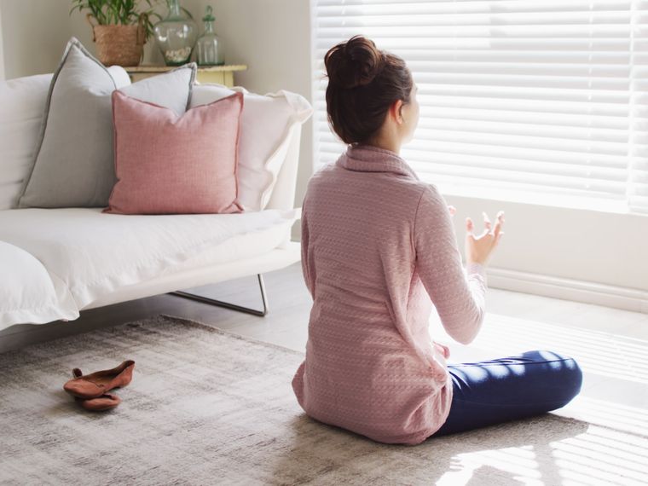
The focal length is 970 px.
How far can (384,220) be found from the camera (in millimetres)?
2074

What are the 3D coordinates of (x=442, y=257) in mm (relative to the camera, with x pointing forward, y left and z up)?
(2057, -252, -30)

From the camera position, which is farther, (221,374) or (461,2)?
(461,2)

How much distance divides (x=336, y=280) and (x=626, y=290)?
5.78 feet

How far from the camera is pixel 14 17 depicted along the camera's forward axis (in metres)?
5.40

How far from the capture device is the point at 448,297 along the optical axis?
6.80ft

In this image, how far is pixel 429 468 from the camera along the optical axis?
2117mm

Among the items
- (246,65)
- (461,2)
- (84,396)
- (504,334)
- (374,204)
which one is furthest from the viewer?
(246,65)

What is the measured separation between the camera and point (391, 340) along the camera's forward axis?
214cm

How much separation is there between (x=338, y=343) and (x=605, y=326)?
1487 millimetres

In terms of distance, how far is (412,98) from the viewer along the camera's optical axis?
2096 mm

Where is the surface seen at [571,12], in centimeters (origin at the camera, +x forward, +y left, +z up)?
(361, -93, 87)

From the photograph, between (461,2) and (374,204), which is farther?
(461,2)

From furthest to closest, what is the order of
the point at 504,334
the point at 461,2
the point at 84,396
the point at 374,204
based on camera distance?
the point at 461,2
the point at 504,334
the point at 84,396
the point at 374,204

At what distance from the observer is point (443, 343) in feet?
10.4

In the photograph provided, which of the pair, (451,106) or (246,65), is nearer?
(451,106)

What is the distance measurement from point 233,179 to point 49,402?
1.03 metres

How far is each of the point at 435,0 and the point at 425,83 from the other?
351 millimetres

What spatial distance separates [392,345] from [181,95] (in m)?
1.71

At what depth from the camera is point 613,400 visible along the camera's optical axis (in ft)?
8.49

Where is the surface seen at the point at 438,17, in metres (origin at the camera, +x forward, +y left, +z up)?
(4.07, -0.48, 0.95)

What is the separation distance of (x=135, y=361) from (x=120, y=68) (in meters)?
1.36

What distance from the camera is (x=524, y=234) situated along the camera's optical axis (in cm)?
385
